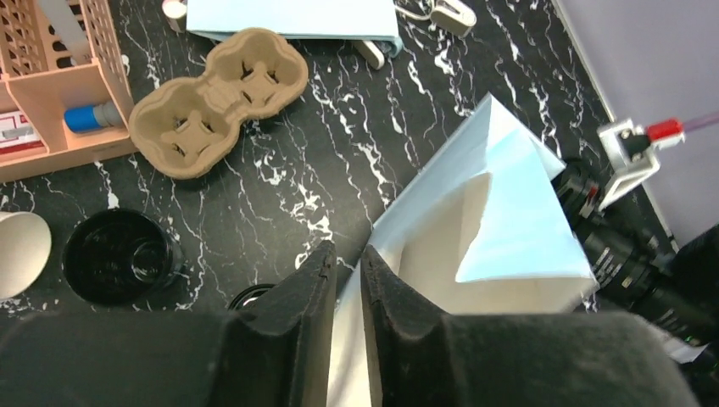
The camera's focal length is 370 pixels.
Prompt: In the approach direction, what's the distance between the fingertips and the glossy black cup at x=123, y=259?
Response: 12.7 cm

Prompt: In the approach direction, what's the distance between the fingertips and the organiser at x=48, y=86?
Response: 25.0 cm

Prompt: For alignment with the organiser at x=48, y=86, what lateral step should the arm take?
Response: Left: 31.0 cm

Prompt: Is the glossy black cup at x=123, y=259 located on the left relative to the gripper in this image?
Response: Yes

